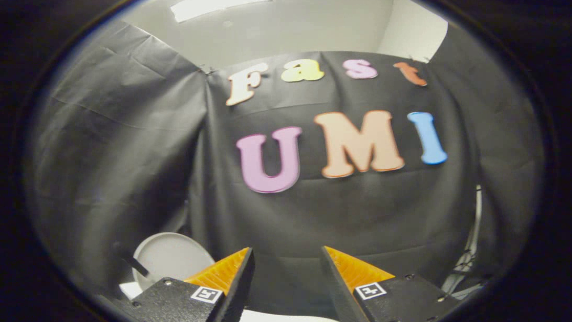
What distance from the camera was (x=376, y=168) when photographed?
638 mm

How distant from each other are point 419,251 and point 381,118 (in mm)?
754

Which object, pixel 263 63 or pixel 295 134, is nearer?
pixel 295 134

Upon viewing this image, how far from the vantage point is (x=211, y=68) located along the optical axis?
4.039ft

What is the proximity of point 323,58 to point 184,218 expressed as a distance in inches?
54.60

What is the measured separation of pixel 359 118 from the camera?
2.416ft

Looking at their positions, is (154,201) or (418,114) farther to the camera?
(418,114)

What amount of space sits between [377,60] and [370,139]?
2.827 ft

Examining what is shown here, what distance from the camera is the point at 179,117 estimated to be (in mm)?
810

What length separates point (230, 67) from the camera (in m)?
1.13

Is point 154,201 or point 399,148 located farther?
point 399,148

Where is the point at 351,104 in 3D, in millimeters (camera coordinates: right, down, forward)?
(332, -340, 775)

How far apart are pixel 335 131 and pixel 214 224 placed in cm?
72.8

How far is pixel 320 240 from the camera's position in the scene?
0.58 meters

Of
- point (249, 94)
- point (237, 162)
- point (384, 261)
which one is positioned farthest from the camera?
point (249, 94)

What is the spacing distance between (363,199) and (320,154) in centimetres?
27.6

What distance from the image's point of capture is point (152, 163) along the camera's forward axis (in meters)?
0.56

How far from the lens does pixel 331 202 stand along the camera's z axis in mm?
626

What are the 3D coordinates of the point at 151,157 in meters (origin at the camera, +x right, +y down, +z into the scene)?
(-0.599, -0.032, 0.575)

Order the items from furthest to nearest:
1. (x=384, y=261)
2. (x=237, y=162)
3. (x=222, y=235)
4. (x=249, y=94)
1. (x=249, y=94)
2. (x=237, y=162)
3. (x=222, y=235)
4. (x=384, y=261)

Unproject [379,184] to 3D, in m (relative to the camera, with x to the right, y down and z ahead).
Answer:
(0.383, 0.106, 0.612)

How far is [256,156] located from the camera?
2.510 feet

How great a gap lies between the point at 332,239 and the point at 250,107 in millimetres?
852
